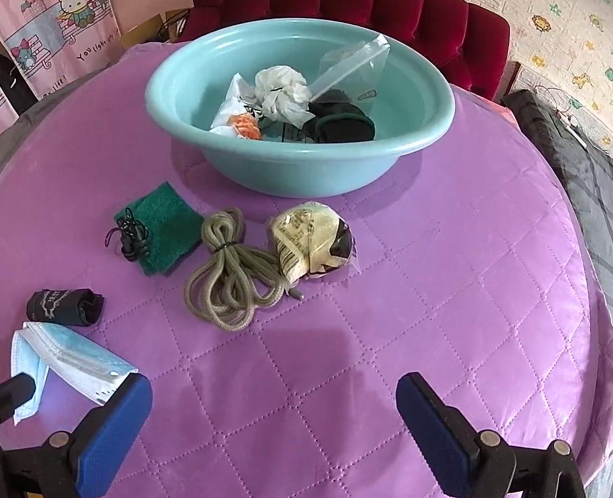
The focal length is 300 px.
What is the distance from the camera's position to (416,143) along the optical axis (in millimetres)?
174

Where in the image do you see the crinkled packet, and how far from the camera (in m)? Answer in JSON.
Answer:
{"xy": [312, 241], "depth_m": 0.198}

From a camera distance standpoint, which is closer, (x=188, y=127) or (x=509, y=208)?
(x=188, y=127)

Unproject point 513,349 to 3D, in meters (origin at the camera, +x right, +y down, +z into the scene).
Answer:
(0.177, 0.076, 0.196)

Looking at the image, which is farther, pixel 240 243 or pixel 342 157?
pixel 240 243

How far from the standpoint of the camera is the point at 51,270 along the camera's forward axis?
0.21 meters

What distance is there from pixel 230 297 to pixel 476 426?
20.9 centimetres

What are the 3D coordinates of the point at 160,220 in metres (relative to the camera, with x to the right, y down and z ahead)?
(-0.126, -0.027, 0.237)

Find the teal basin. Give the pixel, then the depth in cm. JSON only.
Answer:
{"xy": [184, 98], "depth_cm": 24.9}

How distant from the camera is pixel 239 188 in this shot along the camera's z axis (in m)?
0.27

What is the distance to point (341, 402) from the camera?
0.18 metres

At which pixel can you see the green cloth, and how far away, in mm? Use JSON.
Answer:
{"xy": [166, 229], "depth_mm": 235}

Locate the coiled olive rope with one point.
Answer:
(229,278)

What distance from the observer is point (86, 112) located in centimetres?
33.1

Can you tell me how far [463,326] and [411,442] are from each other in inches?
3.80

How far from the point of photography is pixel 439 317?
21.0cm

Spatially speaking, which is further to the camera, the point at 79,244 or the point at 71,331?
the point at 79,244

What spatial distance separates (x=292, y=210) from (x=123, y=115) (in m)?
0.31

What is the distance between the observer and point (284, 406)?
0.18 m

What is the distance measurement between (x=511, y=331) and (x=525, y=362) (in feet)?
0.10

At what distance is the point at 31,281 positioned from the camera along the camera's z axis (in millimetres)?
206
